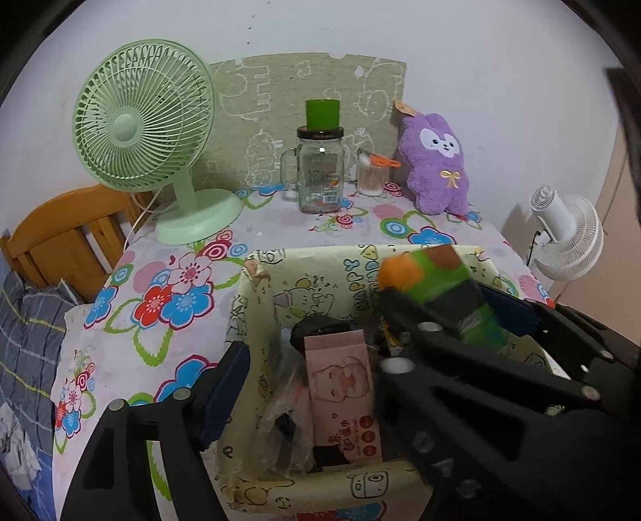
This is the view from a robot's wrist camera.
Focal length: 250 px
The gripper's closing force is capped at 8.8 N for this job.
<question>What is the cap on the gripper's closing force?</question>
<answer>The closing force is capped at 8.8 N.</answer>
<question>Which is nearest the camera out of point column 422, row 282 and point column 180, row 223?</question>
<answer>It looks like point column 422, row 282 is nearer.</answer>
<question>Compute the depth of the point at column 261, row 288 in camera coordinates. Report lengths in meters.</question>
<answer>About 0.17 m.</answer>
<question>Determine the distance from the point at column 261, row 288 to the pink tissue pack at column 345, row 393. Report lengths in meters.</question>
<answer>Approximately 0.09 m.</answer>
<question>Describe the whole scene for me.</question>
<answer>A table with a bright floral cloth stands against a pale wall, with a green fan, a clear jar with a green lid, a small clear container, a purple plush toy and a white fan on or around it. In front is a yellow patterned fabric basket holding a pink pack and other items. Black gripper parts reach in over the basket, and part of a wooden chair shows on the left.</answer>
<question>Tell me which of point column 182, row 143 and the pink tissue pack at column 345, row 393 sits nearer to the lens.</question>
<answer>The pink tissue pack at column 345, row 393, by the look of it.</answer>
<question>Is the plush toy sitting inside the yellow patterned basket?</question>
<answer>No, the plush toy is sitting on the table near the wall.</answer>
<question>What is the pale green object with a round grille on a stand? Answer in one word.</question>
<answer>Fan</answer>
